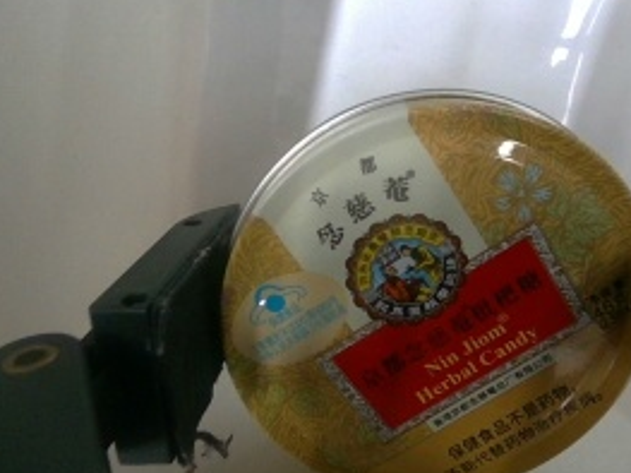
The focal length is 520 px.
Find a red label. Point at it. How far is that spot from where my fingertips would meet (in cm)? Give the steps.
Where the fingertips would meet: pixel (417, 246), depth: about 11.2 cm
Red label: pixel (416, 363), depth: about 7.9 cm
Forward = object depth - fingertip depth = 7.9 - 11.2 = -3.3 cm
Right of the fingertips: about -0.3 cm
Down from the fingertips: about 1.6 cm
Straight-line distance = sqrt(forward^2 + right^2 + down^2) = sqrt((-3.3)^2 + (-0.3)^2 + 1.6^2) = 3.7 cm
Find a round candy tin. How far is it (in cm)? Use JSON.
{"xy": [442, 274], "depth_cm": 7.6}
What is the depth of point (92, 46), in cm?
14.6
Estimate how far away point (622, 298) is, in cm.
7.9
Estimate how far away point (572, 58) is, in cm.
15.2
